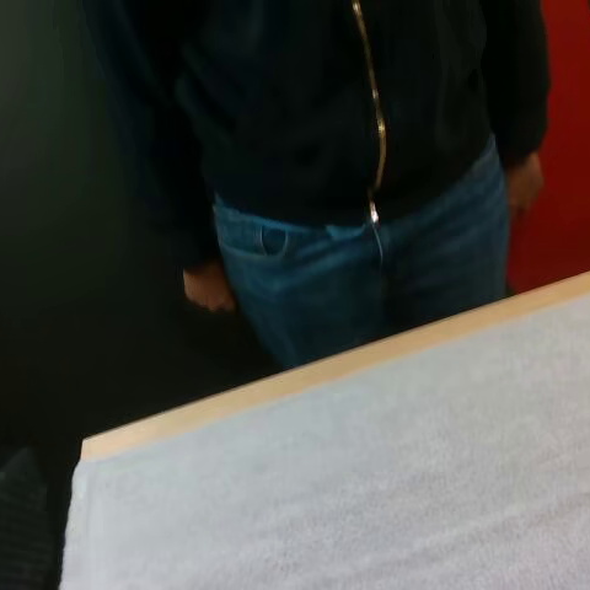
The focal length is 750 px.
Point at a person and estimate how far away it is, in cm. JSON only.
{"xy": [361, 186], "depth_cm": 86.8}
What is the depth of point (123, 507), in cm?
77.8
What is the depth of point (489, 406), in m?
0.746
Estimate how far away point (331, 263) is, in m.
0.919
